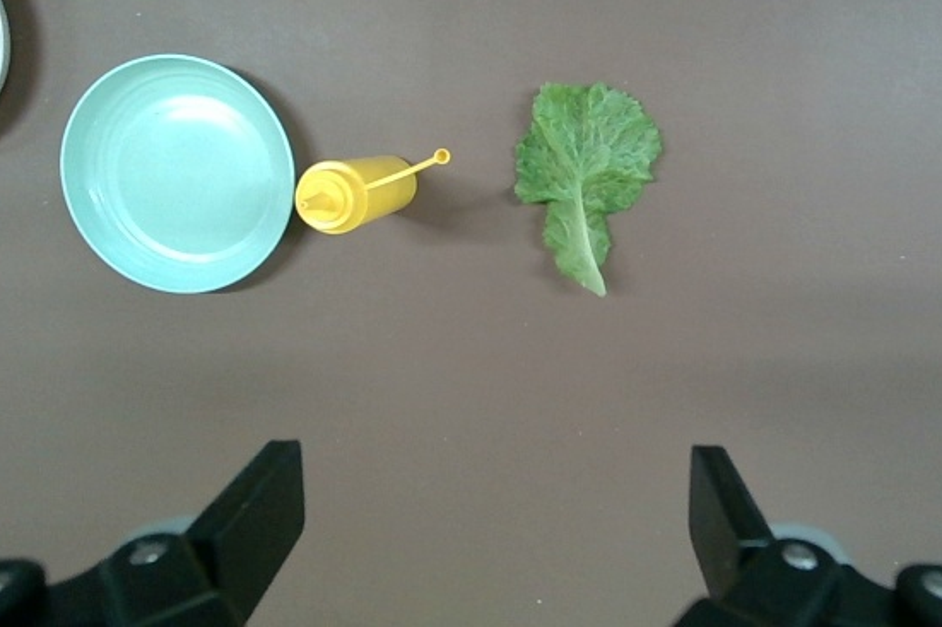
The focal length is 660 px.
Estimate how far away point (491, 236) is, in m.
0.57
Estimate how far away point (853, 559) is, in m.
0.59
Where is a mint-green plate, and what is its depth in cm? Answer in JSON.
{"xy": [175, 173], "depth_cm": 56.3}
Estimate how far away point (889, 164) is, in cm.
54.8
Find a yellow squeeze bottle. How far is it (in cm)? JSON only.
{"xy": [354, 195], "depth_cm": 41.6}
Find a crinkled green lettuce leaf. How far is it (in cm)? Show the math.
Location: (585, 159)
Endpoints: (548, 249), (613, 89)
Span in pixels = sqrt((613 - 548)**2 + (249 - 89)**2) = 173 px
Real span ~ 14.1 cm
Distance from the camera = focal length * real span / span in pixels = 660 * 14.1 / 173 = 53.8 cm
